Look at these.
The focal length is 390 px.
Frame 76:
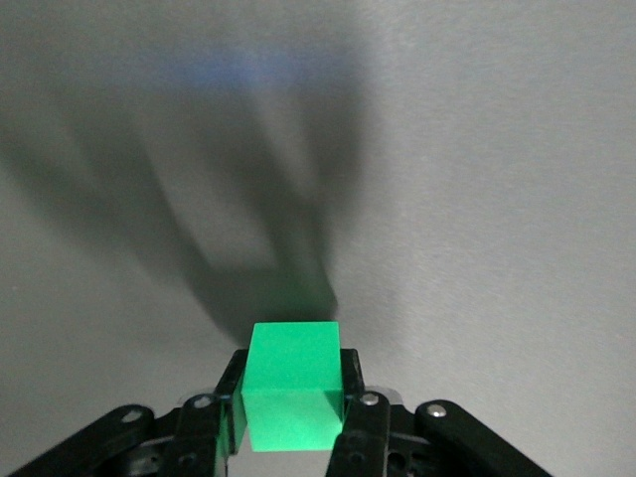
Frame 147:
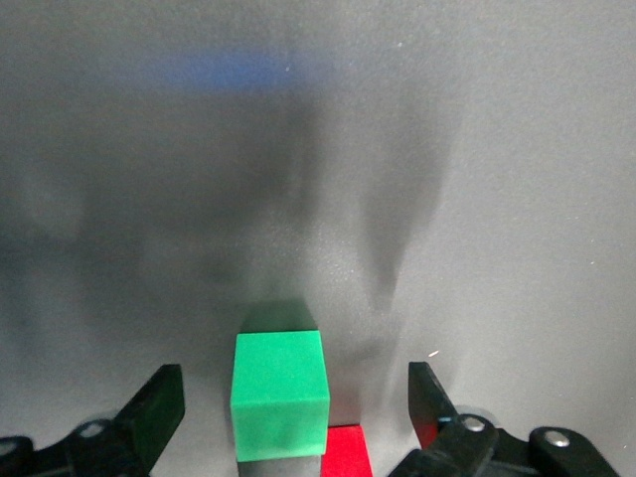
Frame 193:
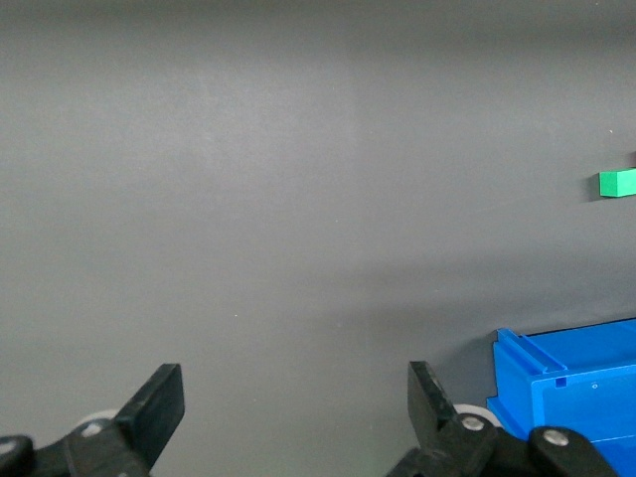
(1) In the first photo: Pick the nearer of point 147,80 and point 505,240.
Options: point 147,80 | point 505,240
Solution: point 147,80
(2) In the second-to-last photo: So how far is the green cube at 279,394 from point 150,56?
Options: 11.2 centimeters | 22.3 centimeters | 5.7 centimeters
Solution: 11.2 centimeters
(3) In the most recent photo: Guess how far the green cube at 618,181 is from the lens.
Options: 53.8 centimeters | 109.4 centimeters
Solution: 53.8 centimeters
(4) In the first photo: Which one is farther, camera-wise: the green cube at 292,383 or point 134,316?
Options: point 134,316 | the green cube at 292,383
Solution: point 134,316
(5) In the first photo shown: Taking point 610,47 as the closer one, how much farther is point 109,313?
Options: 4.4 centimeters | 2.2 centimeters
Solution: 4.4 centimeters
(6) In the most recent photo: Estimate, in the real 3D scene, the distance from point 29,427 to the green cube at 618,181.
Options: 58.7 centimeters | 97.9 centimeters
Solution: 97.9 centimeters
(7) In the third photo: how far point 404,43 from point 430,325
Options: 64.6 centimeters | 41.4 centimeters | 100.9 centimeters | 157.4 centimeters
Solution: 41.4 centimeters
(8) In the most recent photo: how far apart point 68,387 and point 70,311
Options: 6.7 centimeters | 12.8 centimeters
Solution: 12.8 centimeters
